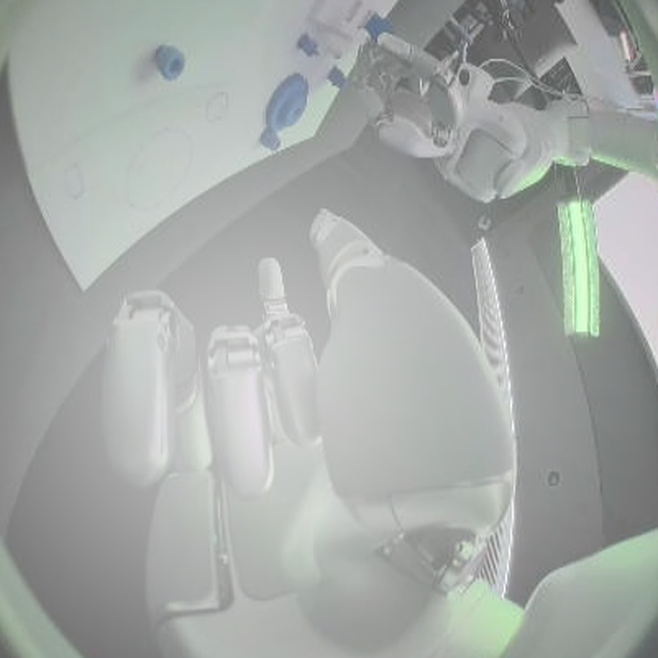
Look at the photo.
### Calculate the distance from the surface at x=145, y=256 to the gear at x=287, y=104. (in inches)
Best guess: 8.0 inches.

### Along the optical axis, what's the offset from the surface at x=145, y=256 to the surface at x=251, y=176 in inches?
The surface at x=251, y=176 sits 4.2 inches further back.

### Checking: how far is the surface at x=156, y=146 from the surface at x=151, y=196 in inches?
The distance is about 1.6 inches.

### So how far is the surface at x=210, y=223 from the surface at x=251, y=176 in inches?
That's roughly 3.3 inches.

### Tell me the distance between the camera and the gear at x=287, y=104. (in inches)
It's roughly 7.4 inches from the lens.

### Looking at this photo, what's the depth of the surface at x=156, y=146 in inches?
Depth: 4.2 inches.

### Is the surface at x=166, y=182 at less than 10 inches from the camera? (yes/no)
Yes.

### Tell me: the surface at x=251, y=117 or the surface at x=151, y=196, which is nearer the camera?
That would be the surface at x=151, y=196.

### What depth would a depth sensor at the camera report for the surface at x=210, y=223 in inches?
It's about 11.0 inches away.

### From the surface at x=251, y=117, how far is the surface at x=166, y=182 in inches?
~4.0 inches

